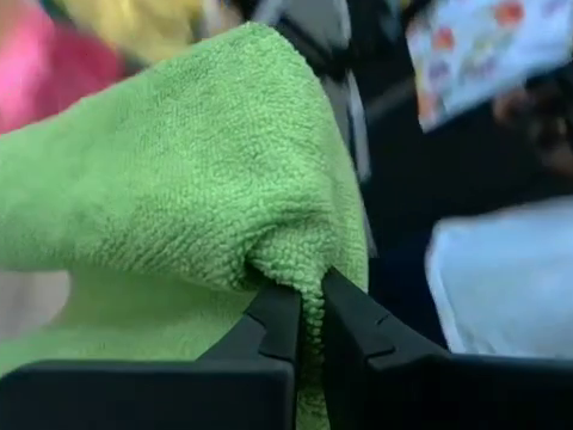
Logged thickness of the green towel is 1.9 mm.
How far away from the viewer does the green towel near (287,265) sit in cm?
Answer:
9.2 cm
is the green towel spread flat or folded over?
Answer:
It's folded over and bunched up.
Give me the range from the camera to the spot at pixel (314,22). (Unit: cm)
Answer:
76.1 cm
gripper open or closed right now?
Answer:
It's closed, pinching the green fabric.
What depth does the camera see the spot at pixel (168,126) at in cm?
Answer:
12.9 cm
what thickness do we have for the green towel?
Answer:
The green towel is logged at 1.9 mm thick.
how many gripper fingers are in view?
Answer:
two fingers
